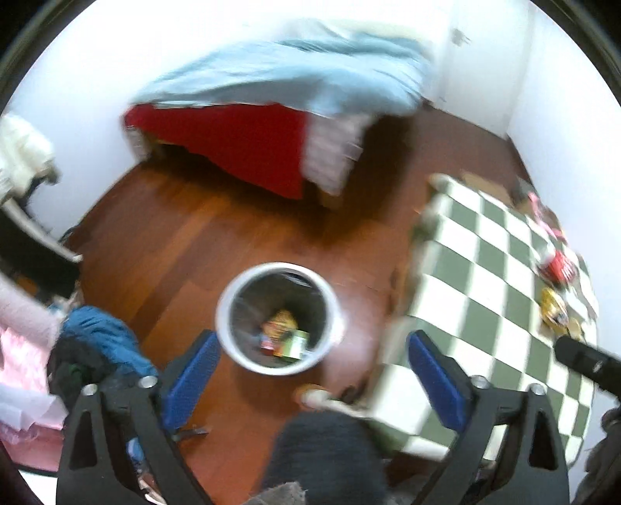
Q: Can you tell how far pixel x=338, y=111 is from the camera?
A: ~53.6 cm
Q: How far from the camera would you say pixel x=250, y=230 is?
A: ~94.9 cm
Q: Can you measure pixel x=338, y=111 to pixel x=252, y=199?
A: ~63.0 cm
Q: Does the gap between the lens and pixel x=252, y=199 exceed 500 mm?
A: Yep
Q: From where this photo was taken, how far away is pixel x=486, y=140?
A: ~161.9 cm
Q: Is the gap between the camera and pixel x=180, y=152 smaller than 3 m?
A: Yep
